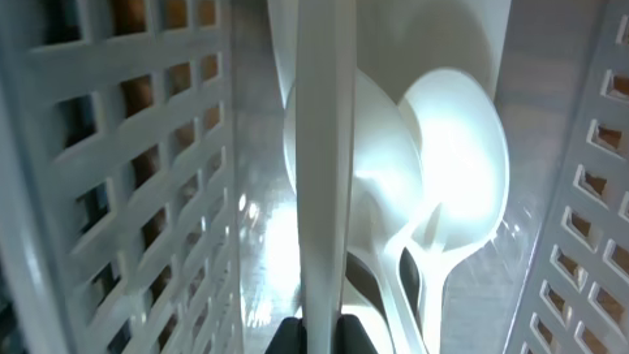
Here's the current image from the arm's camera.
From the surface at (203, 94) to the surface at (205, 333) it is 7 centimetres.
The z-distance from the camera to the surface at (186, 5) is 9 centimetres.
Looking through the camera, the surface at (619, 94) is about 11 centimetres away.
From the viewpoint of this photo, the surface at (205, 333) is 12 centimetres away.
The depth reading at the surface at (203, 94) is 11 centimetres.
